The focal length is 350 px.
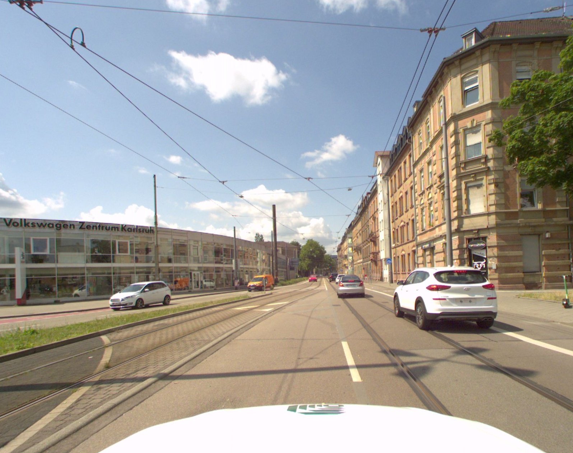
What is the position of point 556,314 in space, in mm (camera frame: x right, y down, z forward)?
(8308, 2619, 9844)

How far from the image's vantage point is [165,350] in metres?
7.34

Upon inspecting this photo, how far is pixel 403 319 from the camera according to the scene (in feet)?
33.9

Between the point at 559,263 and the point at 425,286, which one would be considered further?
the point at 559,263

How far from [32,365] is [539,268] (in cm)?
2495

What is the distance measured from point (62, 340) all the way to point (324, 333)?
637 cm

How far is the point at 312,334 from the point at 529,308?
28.2ft

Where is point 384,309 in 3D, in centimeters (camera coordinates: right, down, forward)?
(401, 331, 1354)

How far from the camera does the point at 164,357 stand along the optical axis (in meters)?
6.64

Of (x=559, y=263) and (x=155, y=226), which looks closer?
(x=559, y=263)

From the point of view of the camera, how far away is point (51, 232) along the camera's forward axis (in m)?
32.6

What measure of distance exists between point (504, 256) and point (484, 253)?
4.04 feet

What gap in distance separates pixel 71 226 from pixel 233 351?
3224cm

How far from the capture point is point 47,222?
32545 mm

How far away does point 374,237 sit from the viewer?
5803cm

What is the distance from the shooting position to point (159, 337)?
8.96m

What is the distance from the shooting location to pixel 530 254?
817 inches

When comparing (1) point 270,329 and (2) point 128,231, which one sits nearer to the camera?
(1) point 270,329

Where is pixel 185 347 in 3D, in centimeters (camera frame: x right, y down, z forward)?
(-220, 263, 754)

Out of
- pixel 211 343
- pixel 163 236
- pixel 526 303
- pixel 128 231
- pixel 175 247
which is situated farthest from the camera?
pixel 175 247

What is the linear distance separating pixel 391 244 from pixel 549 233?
22753mm

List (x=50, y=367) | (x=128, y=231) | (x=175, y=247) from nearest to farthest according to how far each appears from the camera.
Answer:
(x=50, y=367), (x=128, y=231), (x=175, y=247)

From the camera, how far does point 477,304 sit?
302 inches
